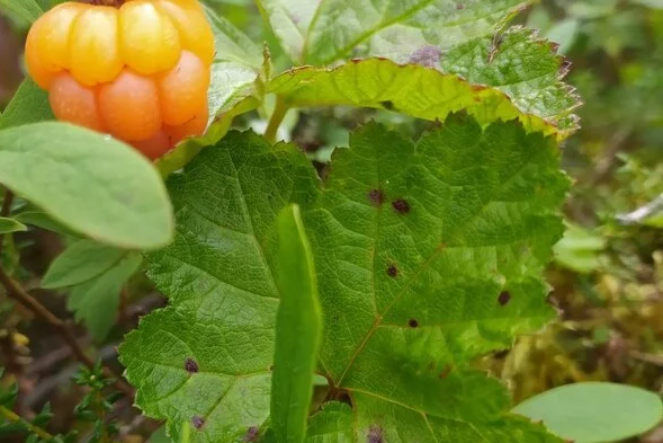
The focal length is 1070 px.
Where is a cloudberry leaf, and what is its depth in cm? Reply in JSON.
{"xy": [426, 326], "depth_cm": 11.8}
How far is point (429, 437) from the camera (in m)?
0.12
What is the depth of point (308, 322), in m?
0.10
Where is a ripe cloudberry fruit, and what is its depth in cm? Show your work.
Pixel: (127, 64)
Edge pixels: (26, 49), (208, 80)
Span in the image = √((208 - 26)² + (80 - 49)²) = 185 px
Actual span ≈ 1.9 cm
Distance from the camera = focal length × actual span / span in the image = 1070 × 1.9 / 185 = 11.0 cm
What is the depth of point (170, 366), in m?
0.12
